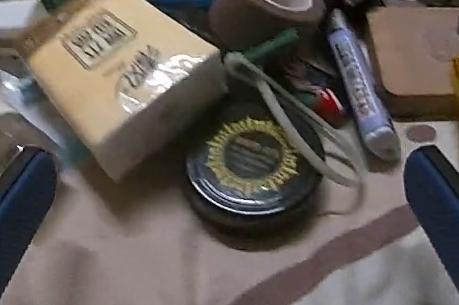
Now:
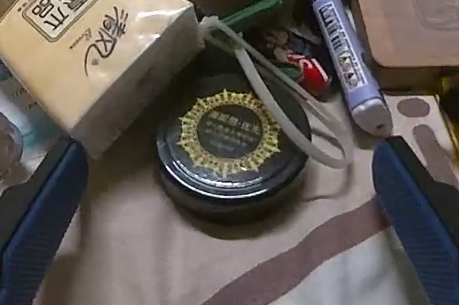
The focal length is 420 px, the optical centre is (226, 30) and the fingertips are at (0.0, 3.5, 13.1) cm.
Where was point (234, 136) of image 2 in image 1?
[256, 159]
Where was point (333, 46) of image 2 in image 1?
[347, 78]
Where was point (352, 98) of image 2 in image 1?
[364, 125]
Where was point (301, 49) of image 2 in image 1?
[318, 80]
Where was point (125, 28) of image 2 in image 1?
[155, 64]
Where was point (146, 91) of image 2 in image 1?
[167, 124]
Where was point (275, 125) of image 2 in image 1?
[294, 150]
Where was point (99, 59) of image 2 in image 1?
[129, 88]
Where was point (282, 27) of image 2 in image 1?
[300, 59]
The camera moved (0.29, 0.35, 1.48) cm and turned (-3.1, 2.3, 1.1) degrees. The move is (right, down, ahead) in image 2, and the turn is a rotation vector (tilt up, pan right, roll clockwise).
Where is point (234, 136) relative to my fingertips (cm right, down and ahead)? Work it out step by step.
Match in image 1: (256, 159)
Lens distortion: small
Without the rotation = (256, 159) rotated by (3.1, -2.3, -1.1) degrees = (241, 134)
Shift in x = 241 − 234 = 7 px, too small to triangulate
Estimated depth ≈ 12.1 cm
Right of the camera = (x − centre x) × depth ÷ focal length = (234 − 226) × 12.1 ÷ 420 = 0.2 cm
Down from the camera = (y − centre y) × depth ÷ focal length = (136 − 30) × 12.1 ÷ 420 = 3.1 cm
From the fingertips = (right, down, depth) − fingertips = (0.2, 3.1, 12.1) − (0.0, 3.5, 13.1) = (0.2, -0.4, -1.0) cm
Between the fingers? yes
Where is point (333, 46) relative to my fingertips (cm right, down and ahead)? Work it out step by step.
Match in image 1: (347, 78)
Lens distortion: small
Without the rotation = (347, 78) rotated by (3.1, -2.3, -1.1) degrees = (329, 53)
Shift in y = 53 − 46 = 7 px, too small to triangulate
Estimated depth ≈ 15.2 cm
Right of the camera = (x − centre x) × depth ÷ focal length = (333 − 226) × 15.2 ÷ 420 = 3.9 cm
Down from the camera = (y − centre y) × depth ÷ focal length = (46 − 30) × 15.2 ÷ 420 = 0.6 cm
From the fingertips = (right, down, depth) − fingertips = (3.9, 0.6, 15.2) − (0.0, 3.5, 13.1) = (3.9, -2.9, 2.1) cm
Between the fingers? no
